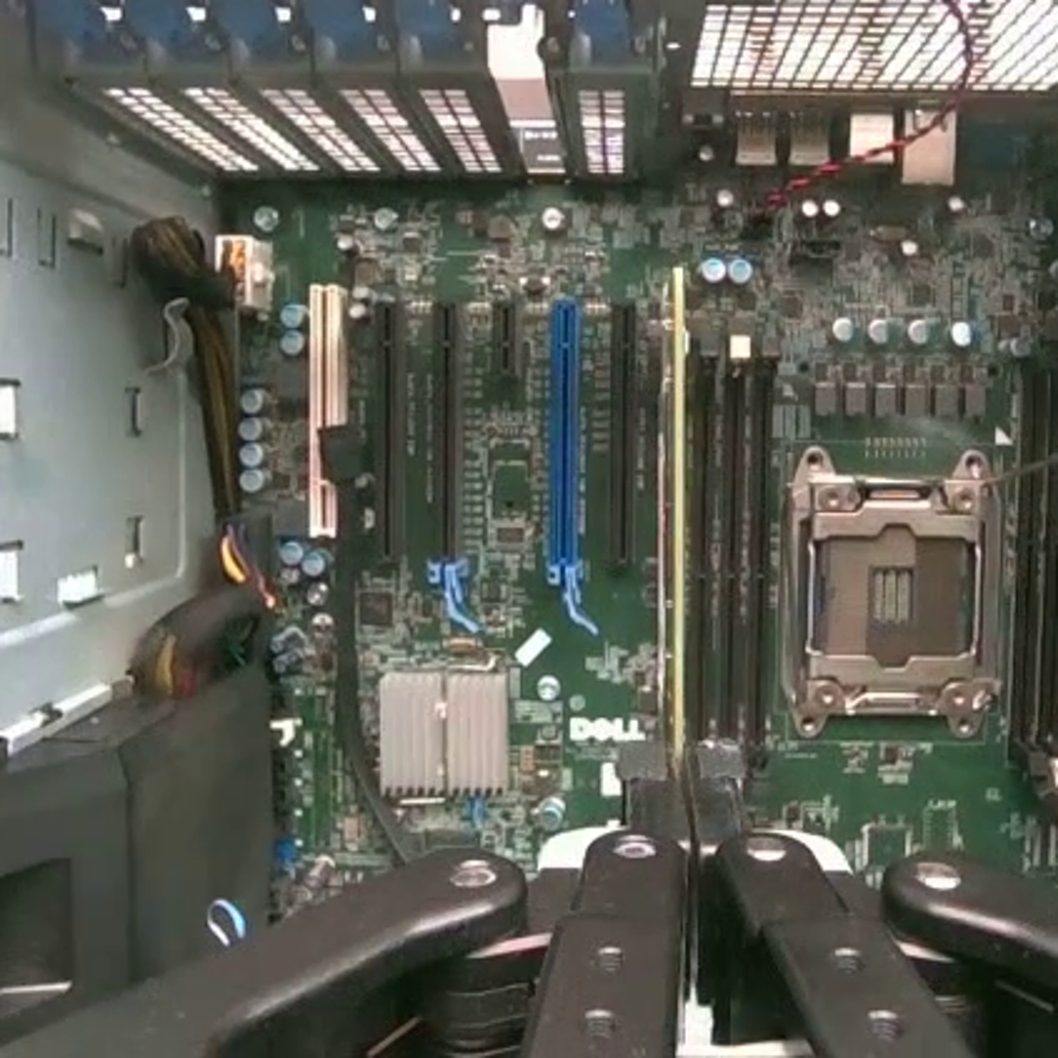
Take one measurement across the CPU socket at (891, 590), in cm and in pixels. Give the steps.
Real size ≈ 8.3 cm
Opposite edges: (891, 478), (891, 714)
Size in pixels = 714 − 478 = 236 px
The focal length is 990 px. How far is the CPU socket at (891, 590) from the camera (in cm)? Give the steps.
Depth = focal length × real size ÷ size in pixels = 990 × 8.3 ÷ 236 = 34.8 cm
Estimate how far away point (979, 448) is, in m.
0.35
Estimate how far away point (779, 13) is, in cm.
25.0
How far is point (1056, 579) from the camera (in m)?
0.35
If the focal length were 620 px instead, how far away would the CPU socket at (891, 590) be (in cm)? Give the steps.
Depth = focal length × real size ÷ size in pixels = 620 × 8.3 ÷ 236 = 21.8 cm
